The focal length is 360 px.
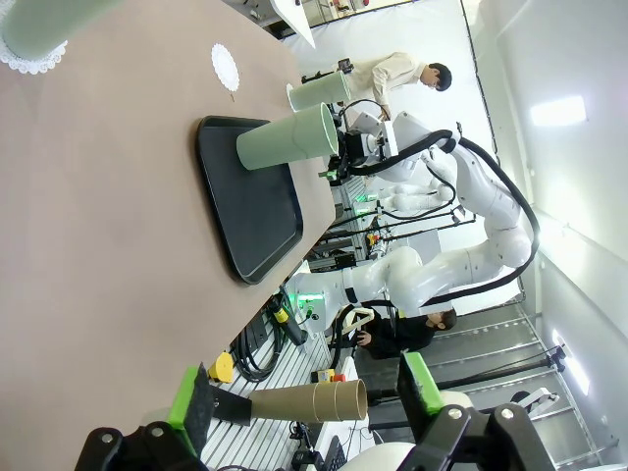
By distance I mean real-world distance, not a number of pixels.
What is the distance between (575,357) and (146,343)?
410.8 centimetres

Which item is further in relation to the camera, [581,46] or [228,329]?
[581,46]

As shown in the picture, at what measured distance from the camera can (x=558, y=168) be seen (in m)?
2.800

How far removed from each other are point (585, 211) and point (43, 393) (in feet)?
11.782

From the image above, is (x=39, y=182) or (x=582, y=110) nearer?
(x=39, y=182)

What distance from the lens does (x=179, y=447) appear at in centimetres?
8.2

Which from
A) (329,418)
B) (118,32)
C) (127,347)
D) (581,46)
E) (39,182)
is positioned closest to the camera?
(39,182)

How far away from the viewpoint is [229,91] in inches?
23.45

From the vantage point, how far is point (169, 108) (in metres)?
0.411

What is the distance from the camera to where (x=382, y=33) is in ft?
8.415

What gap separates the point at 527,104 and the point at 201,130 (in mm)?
3775

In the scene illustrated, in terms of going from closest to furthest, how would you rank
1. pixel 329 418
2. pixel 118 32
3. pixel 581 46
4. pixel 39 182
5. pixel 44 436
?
pixel 44 436 → pixel 39 182 → pixel 118 32 → pixel 329 418 → pixel 581 46

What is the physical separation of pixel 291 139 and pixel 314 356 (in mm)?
791

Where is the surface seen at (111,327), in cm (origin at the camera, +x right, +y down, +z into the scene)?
(-17.0, 7.3, 27.1)

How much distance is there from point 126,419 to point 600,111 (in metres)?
3.245

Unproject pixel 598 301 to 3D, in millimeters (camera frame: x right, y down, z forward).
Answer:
(2651, 538, 2461)

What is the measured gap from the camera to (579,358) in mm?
2802

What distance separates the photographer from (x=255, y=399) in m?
0.702

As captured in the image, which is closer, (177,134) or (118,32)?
(118,32)

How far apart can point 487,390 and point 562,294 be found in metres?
1.461

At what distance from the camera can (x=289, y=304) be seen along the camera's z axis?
2.958ft

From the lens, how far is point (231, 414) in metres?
0.611

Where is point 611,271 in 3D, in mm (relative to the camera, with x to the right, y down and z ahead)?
(2587, 242, 2241)
